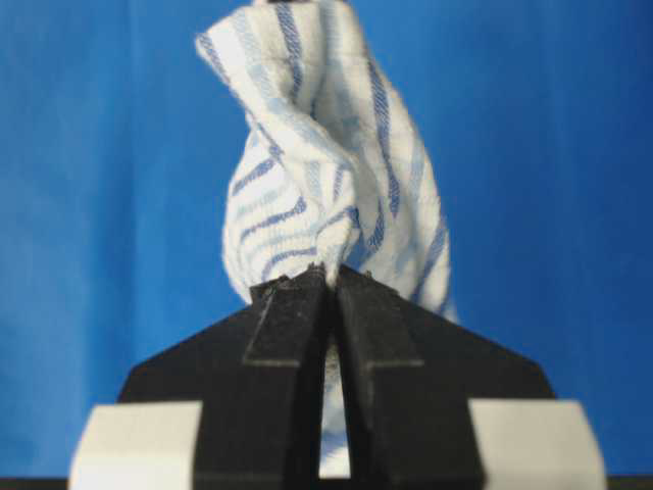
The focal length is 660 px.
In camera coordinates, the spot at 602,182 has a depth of 432 mm.
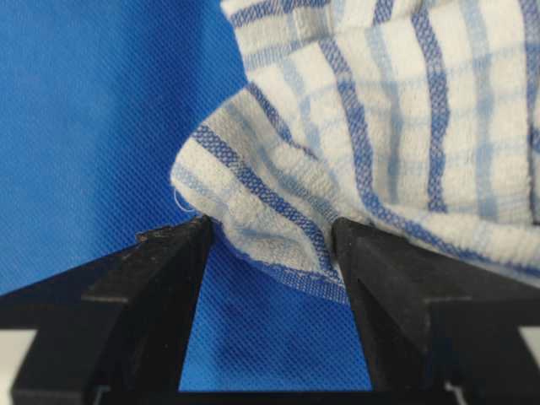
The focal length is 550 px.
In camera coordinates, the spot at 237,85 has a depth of 167 mm.
